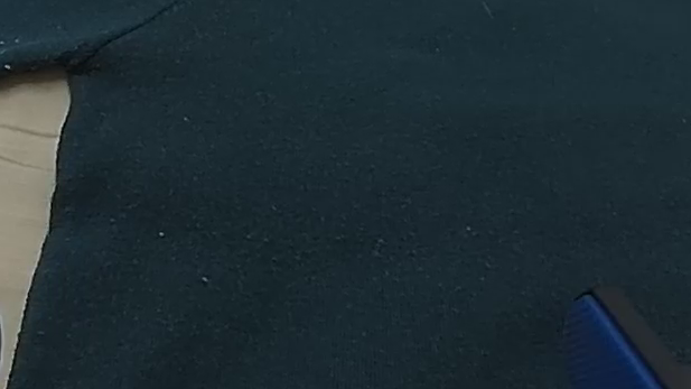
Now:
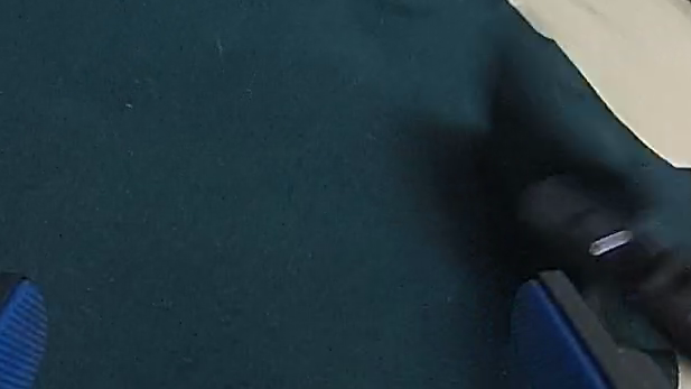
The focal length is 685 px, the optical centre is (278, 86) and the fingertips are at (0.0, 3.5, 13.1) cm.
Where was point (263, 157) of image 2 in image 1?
[536, 61]
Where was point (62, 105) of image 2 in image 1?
[398, 54]
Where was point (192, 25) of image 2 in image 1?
[468, 1]
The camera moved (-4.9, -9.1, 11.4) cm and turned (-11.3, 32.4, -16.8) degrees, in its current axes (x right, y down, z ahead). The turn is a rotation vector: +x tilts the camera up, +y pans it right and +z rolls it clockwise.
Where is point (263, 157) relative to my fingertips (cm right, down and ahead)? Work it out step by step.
In image 1: (536, 61)
Lens distortion: small
With the camera's turn undone = (536, 61) rotated by (11.3, -32.4, 16.8) degrees = (157, -57)
Disparity in y = -57 - 157 = -214 px
Pixels from centre = -57 - 86 = -143 px
Depth = (focal length · move down - pixels from centre · move ahead) / disparity = (685 · (-9.1) - (-143) · 11.4) / (-214) = (-6233.5 - (-1630.2)) / (-214) = -4603.3 / (-214) = 21.5 cm
Right of the camera = (x - centre x) · depth / focal length = (263 - 278) · 21.5 / 685 = -0.5 cm
Down from the camera = (y - centre y) · depth / focal length = (157 - 86) · 21.5 / 685 = 2.2 cm
Offset = (right, down, depth) - fingertips = (-0.5, 2.2, 21.5) - (0.0, 3.5, 13.1) = (-0.5, -1.3, 8.4) cm
Between the fingers? no
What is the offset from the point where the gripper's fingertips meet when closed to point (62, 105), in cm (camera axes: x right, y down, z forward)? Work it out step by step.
In image 1: (398, 54)
Lens distortion: small
With the camera's turn undone = (398, 54) rotated by (11.3, -32.4, 16.8) degrees = (24, -114)
Disparity in y = -114 - 105 = -219 px
Pixels from centre = -114 - 86 = -200 px
Depth = (focal length · move down - pixels from centre · move ahead) / disparity = (685 · (-9.1) - (-200) · 11.4) / (-219) = (-6233.5 - (-2280)) / (-219) = -3953.5 / (-219) = 18.1 cm
Right of the camera ≈ -5.9 cm
Down from the camera ≈ 0.5 cm
Offset = (right, down, depth) - fingertips = (-5.9, 0.5, 18.1) - (0.0, 3.5, 13.1) = (-5.9, -3.0, 5.0) cm
Between the fingers? no
